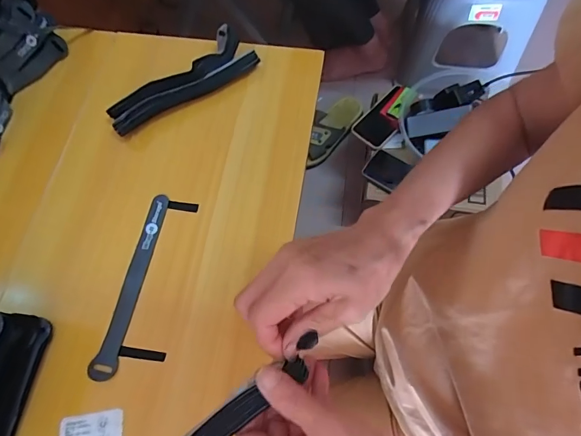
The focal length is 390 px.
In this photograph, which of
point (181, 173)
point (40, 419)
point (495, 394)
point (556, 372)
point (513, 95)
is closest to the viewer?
point (556, 372)

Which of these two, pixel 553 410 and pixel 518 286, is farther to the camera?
pixel 518 286

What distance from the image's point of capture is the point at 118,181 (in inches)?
18.88

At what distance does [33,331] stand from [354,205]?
2.514ft

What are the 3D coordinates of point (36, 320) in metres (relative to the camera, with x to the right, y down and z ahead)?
(-0.249, 0.101, 0.380)

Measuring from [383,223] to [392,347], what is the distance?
0.578 ft

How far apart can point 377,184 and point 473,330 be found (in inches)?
21.34

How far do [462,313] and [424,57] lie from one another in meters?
1.060

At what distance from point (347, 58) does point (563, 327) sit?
38.87 inches

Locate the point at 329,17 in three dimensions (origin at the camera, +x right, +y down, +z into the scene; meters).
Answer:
(0.099, -0.512, 0.985)

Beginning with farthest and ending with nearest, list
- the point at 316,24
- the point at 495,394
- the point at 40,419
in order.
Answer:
the point at 316,24
the point at 40,419
the point at 495,394

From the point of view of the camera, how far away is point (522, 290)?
235 mm

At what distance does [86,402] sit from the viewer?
0.374 meters

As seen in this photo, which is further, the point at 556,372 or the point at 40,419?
the point at 40,419

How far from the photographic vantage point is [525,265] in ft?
0.771

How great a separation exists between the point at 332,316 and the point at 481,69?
0.949 metres

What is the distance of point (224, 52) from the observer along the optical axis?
0.487m

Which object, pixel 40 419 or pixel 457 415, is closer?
pixel 457 415

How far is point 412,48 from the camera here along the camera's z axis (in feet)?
3.716

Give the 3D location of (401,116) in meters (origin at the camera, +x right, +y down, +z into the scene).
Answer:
(0.225, -0.206, 0.783)

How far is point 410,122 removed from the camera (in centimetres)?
78.0

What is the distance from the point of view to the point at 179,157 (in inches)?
19.56

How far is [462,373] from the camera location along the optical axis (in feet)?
0.961
